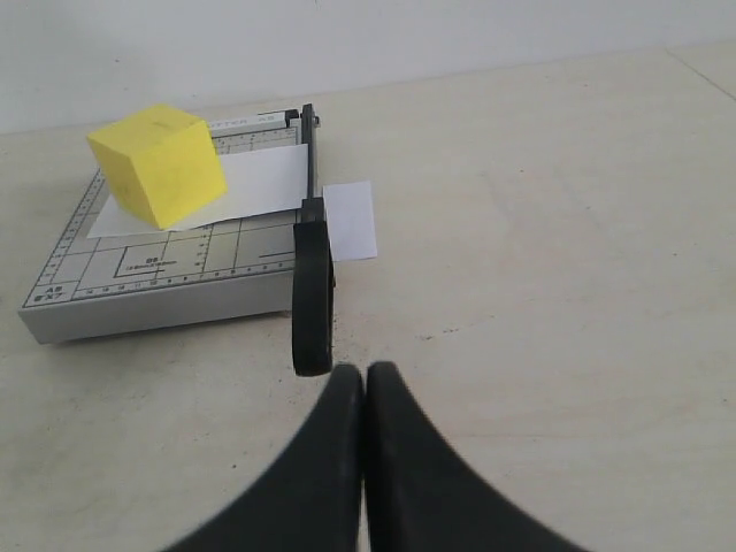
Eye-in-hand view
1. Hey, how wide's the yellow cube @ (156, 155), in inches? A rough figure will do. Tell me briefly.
Edge to edge, the yellow cube @ (156, 155) spans 3 in.
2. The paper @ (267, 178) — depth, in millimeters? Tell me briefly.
In camera coordinates, the paper @ (267, 178) has a depth of 447 mm.
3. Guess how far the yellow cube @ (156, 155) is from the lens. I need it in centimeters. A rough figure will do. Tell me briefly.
Along the camera's viewing axis, the yellow cube @ (156, 155) is 38 cm out.
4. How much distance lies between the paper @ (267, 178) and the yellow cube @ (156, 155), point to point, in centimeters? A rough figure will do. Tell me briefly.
Measured point to point, the paper @ (267, 178) and the yellow cube @ (156, 155) are 9 cm apart.
